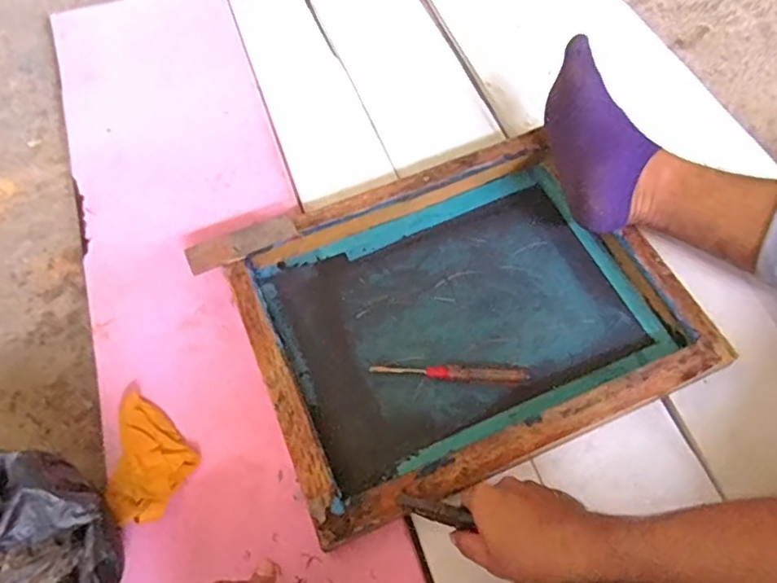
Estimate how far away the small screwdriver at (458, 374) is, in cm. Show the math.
Opposite edges: (367, 369), (530, 376)
Physical size across the view ≈ 17.4 cm
Size in pixels = √((530 − 367)² + (376 − 369)²) = 163 px
Focal length ≈ 600 px
Depth = focal length × physical size ÷ size in pixels = 600 × 17.4 ÷ 163 = 64.0 cm
